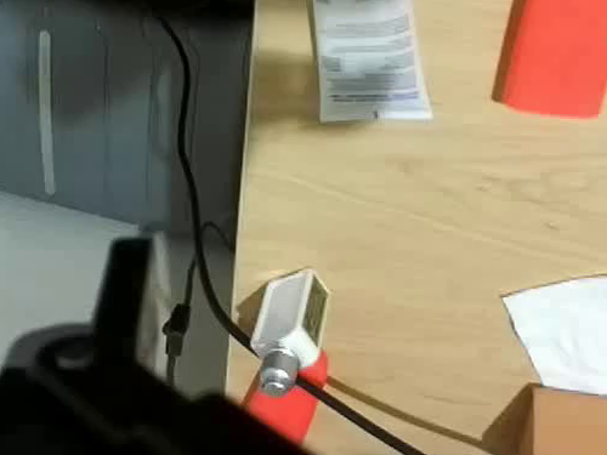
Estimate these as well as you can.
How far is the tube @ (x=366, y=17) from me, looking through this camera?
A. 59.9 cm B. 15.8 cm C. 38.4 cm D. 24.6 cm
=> C
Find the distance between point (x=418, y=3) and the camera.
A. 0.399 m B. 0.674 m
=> A
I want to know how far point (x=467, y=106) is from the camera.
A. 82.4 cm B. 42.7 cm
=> B
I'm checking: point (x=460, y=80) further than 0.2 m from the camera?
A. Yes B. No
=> A
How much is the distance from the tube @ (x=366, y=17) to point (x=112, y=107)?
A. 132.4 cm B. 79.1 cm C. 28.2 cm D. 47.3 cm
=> B
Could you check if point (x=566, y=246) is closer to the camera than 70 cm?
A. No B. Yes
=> B
